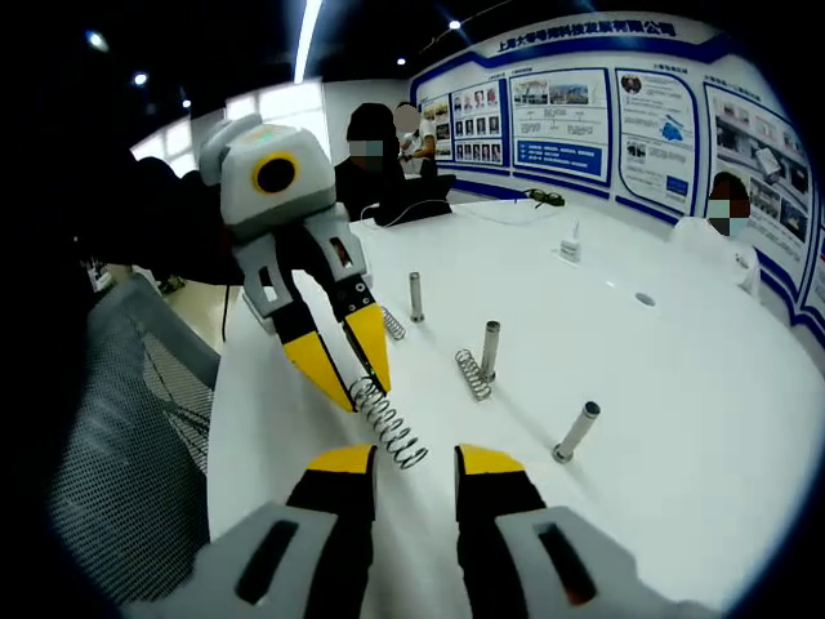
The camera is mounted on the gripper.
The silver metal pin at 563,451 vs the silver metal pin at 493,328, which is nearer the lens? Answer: silver metal pin at 563,451
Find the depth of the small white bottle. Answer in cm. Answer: 42.5
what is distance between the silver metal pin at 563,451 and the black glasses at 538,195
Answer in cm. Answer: 102.4
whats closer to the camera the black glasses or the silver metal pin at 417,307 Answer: silver metal pin
